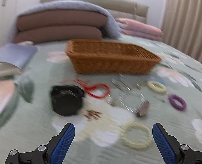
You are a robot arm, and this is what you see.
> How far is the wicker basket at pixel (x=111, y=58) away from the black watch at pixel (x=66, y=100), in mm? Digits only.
151
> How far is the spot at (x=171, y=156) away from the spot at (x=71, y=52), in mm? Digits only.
274
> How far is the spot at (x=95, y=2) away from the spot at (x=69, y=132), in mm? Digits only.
1919
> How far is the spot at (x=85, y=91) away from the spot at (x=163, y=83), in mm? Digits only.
240
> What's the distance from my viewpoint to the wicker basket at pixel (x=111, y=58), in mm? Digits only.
270
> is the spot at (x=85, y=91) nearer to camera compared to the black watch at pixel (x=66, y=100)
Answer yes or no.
no
